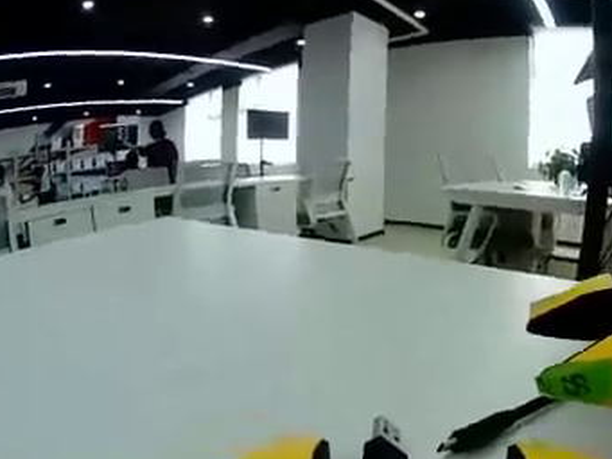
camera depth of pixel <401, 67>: 5.03 metres
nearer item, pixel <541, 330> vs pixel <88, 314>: pixel <541, 330>
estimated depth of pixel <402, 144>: 5.15 metres
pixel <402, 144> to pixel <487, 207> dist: 3.55 metres
